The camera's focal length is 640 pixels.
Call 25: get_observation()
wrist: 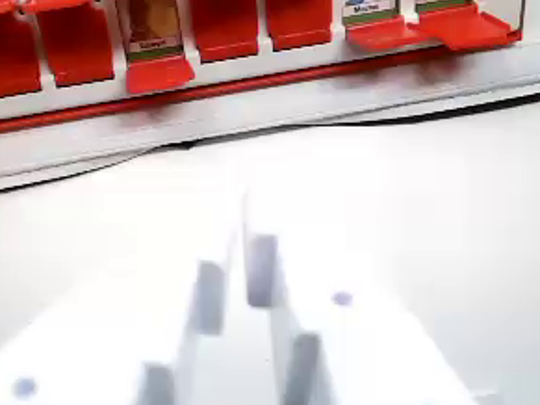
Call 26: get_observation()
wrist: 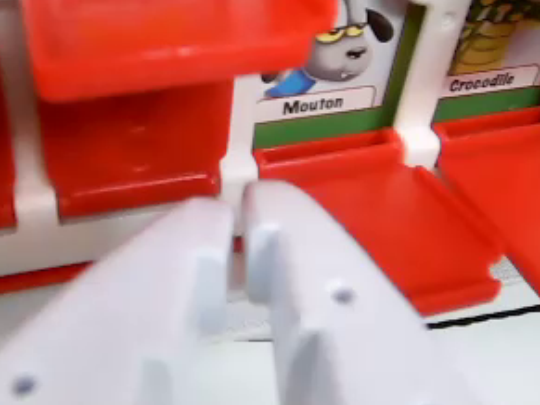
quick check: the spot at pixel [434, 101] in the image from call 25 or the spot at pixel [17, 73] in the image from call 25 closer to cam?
the spot at pixel [17, 73] in the image from call 25
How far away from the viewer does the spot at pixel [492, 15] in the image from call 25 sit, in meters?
0.278 m
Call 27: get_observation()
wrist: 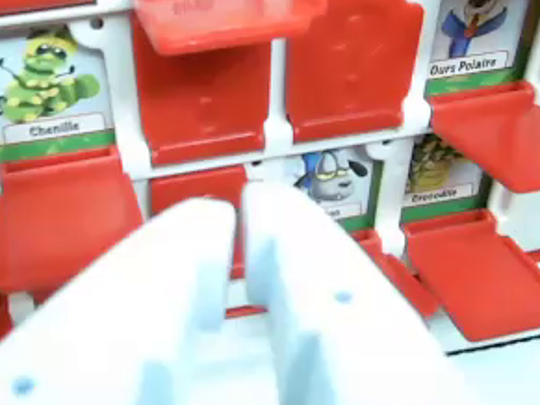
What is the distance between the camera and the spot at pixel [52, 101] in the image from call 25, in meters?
0.265 m
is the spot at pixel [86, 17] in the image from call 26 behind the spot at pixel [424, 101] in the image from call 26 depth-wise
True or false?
false
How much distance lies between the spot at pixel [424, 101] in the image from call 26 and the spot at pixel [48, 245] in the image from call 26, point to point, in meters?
0.065 m
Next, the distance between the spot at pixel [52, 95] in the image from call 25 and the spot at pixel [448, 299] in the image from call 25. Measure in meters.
0.188 m
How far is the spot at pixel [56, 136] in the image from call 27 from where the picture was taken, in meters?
0.132 m
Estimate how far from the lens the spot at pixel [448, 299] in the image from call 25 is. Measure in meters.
0.289 m
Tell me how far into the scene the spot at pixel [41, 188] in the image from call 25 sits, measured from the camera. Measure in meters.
0.281 m
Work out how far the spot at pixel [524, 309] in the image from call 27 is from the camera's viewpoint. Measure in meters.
0.163 m
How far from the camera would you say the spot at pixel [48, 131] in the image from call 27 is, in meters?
0.130 m
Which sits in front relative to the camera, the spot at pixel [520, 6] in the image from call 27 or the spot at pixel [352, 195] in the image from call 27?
the spot at pixel [520, 6] in the image from call 27
